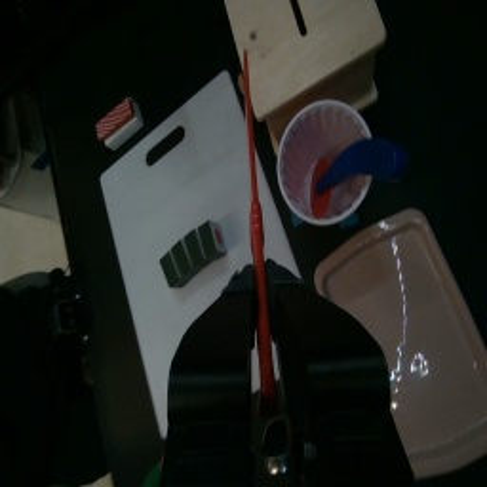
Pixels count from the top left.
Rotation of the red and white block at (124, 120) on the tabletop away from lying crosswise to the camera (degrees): 24
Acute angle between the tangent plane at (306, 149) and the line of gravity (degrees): 13
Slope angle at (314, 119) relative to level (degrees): 84
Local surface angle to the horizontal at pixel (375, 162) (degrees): 58
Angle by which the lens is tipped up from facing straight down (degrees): 20
